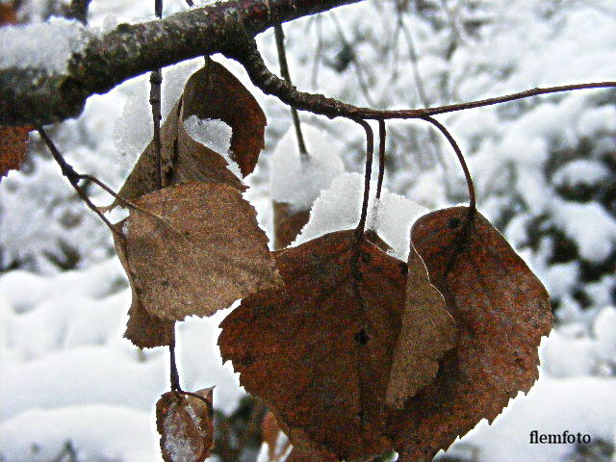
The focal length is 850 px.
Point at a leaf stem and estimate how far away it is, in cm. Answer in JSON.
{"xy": [366, 175], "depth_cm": 17.4}
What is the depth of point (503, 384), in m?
0.174
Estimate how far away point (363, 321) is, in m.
0.178
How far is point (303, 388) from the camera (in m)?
0.179
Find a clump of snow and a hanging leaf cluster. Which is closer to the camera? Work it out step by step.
Clump of snow: at (349, 212), depth ≈ 20.8 cm
Hanging leaf cluster: at (192, 216), depth ≈ 15.9 cm
Compare the depths: 15.9 < 20.8
Closer: hanging leaf cluster
